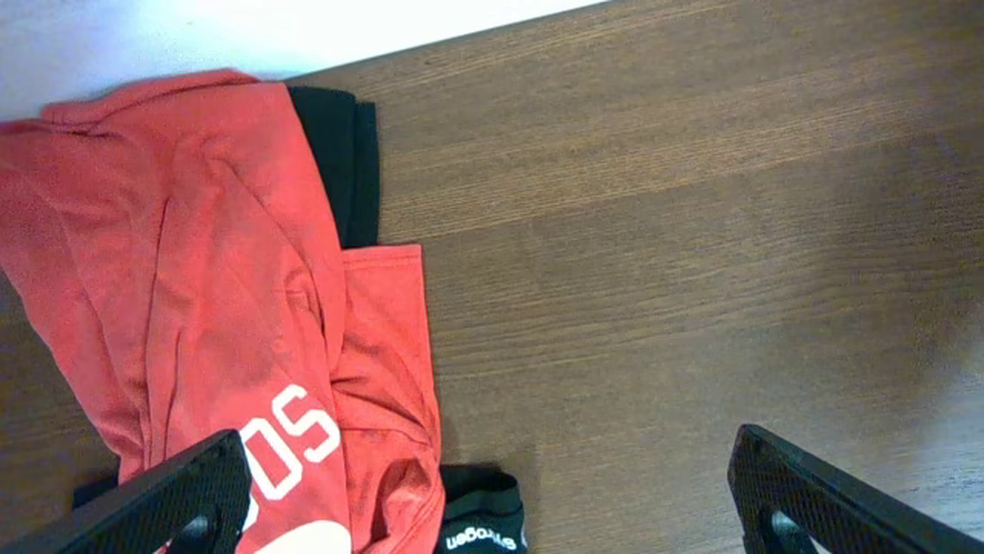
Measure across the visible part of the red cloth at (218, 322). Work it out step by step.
Physical size ~ 29.1 cm
Edges: (46, 342), (423, 300)
Size in the image = sqrt((423 - 46)**2 + (342 - 300)**2) = 379 px
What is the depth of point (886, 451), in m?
0.315
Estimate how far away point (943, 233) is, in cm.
32.6
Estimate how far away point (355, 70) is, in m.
0.385
